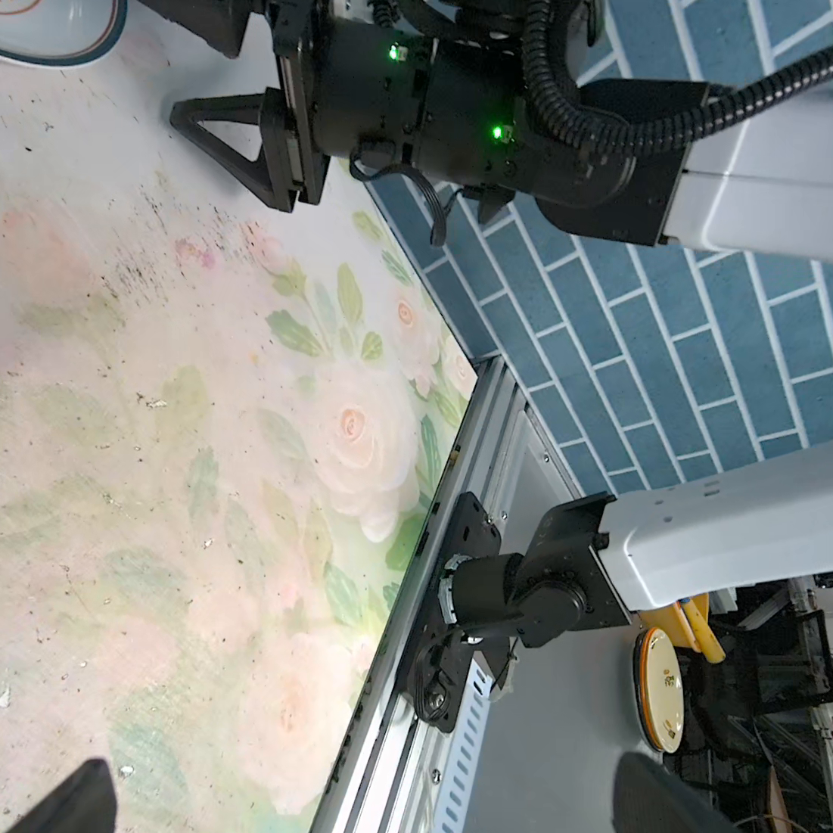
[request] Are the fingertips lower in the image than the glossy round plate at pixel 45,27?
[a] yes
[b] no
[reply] [a] yes
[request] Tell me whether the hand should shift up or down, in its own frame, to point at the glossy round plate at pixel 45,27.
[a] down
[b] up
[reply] [b] up
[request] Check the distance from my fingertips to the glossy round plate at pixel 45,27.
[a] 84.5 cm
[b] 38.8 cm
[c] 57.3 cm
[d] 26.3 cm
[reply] [b] 38.8 cm
